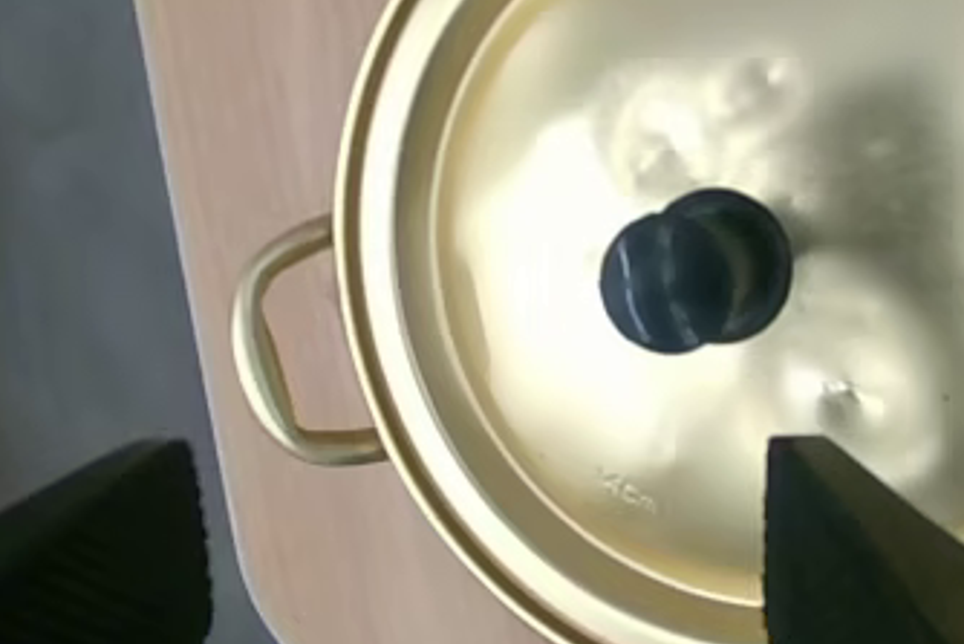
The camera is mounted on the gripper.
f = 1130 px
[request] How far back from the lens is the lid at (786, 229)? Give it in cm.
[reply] 20.1 centimetres
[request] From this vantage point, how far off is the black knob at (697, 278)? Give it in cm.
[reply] 17.8 centimetres
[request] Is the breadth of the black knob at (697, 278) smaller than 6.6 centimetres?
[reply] yes
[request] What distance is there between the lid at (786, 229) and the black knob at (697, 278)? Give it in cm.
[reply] 3.0 centimetres
